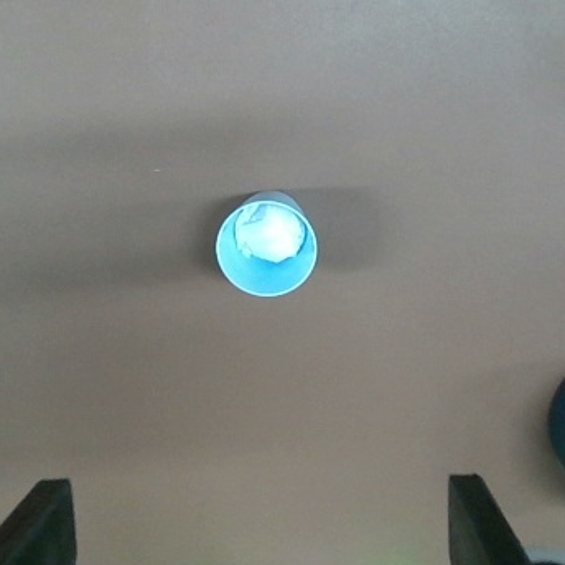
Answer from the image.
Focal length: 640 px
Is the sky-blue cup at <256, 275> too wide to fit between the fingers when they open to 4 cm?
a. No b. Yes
b
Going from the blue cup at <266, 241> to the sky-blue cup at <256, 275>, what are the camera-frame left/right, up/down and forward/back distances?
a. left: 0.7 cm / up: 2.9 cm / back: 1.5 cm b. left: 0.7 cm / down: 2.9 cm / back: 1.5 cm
b
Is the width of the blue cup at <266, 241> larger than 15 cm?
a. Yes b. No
b
